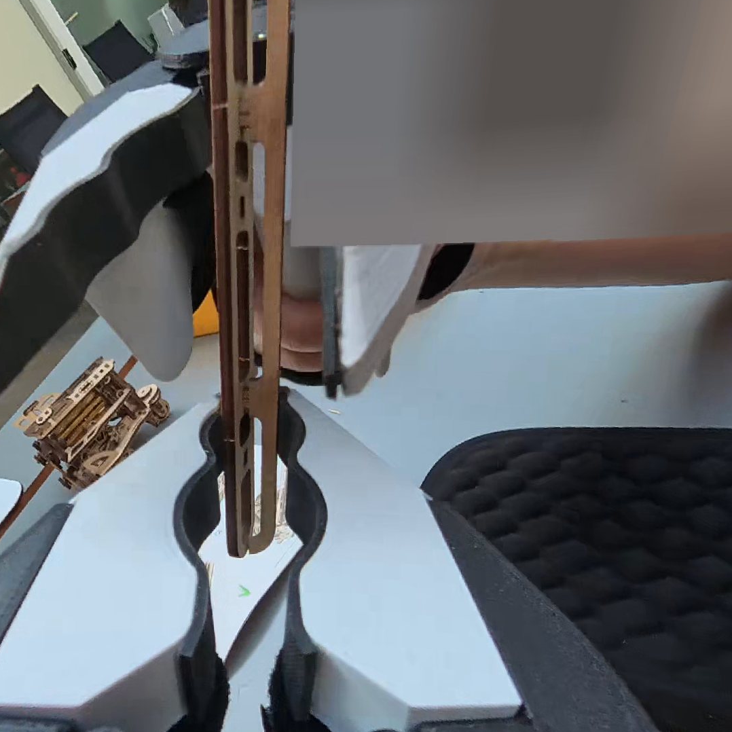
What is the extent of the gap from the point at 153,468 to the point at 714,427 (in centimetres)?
27.1

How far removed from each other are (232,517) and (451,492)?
0.580 ft

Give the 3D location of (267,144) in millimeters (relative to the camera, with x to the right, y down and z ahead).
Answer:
(-19, -38, 103)

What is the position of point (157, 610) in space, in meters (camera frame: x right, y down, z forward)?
(-0.029, 0.034, 0.067)

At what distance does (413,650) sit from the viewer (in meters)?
0.068

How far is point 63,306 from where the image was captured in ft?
0.307

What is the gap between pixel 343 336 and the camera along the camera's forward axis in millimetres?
80

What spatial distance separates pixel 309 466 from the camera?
0.335 ft

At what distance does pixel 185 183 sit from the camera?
13.4 centimetres

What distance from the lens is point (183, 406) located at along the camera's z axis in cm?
47.0

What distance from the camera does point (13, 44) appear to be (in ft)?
14.203

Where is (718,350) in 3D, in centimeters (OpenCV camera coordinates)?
(16.8, -0.1, 32.0)

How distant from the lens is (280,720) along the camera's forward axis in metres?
0.226

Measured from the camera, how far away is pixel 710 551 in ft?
0.735
